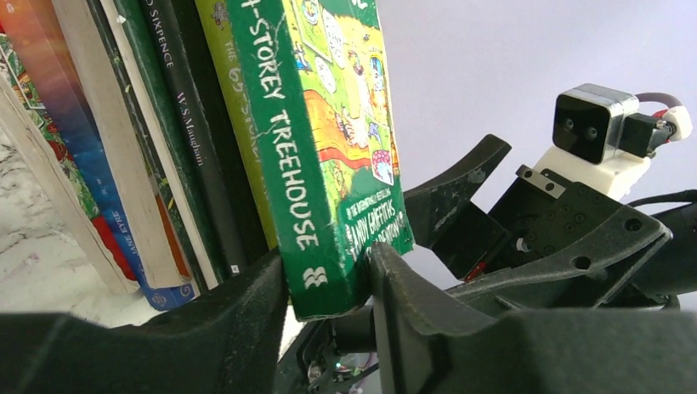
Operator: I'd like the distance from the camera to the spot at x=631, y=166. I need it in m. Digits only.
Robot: 0.229
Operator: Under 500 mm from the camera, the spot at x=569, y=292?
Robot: Yes
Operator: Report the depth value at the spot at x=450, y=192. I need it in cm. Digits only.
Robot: 26.7
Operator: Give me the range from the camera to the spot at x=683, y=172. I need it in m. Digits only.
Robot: 0.593
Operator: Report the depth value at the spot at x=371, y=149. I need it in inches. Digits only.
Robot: 6.4
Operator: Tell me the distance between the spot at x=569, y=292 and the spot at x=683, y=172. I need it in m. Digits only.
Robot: 0.587
